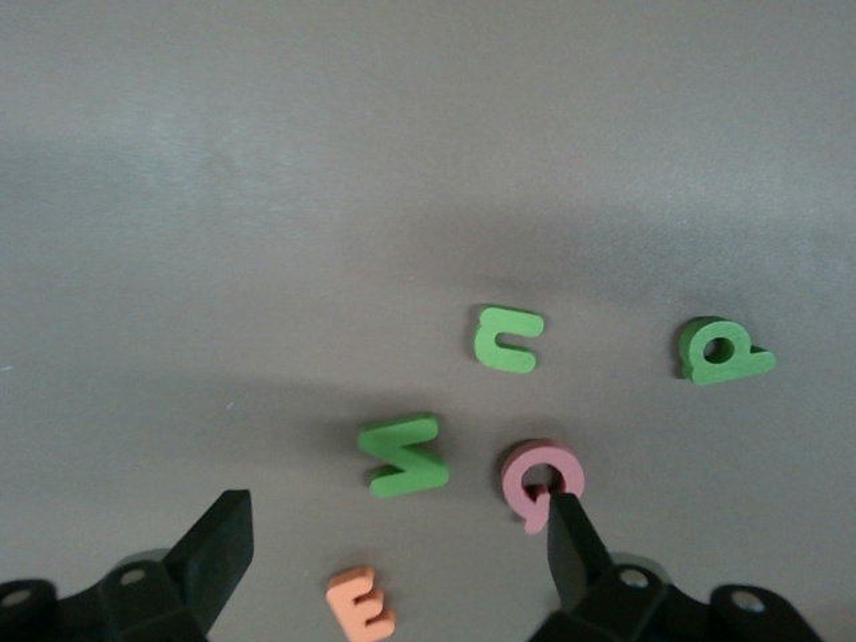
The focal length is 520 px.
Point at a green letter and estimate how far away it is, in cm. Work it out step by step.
Location: (405, 458)
Edges: (395, 420), (410, 492)
Size in pixels = √((410 − 395)² + (492 − 420)²) = 74 px
Physical size ≈ 3.1 cm
Depth = focal length × physical size / size in pixels = 520 × 3.1 / 74 = 21.8 cm
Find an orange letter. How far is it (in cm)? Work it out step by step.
Location: (361, 602)
Edges: (336, 618), (384, 595)
Size in pixels = √((384 − 336)² + (618 − 595)²) = 53 px
Physical size ≈ 2.2 cm
Depth = focal length × physical size / size in pixels = 520 × 2.2 / 53 = 21.6 cm
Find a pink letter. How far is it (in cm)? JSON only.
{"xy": [542, 479], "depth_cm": 21.5}
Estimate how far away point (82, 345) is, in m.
0.202
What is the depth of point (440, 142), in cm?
18.7
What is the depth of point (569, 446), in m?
0.213
